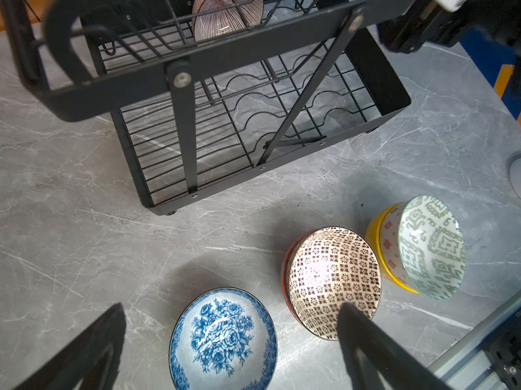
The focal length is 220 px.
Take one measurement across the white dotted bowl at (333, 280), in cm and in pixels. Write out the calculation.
True size ≈ 12.7 cm
Edge pixels: (289, 308), (376, 250)
Size in the image = √((376 - 289)² + (308 - 250)²) = 105 px
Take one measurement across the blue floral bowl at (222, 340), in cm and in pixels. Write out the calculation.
True size ≈ 11.8 cm
Edge pixels: (171, 338), (276, 338)
Size in the image = 276 - 171 = 105 px
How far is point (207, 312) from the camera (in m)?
0.28
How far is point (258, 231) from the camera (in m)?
0.33
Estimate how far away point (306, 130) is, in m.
0.35
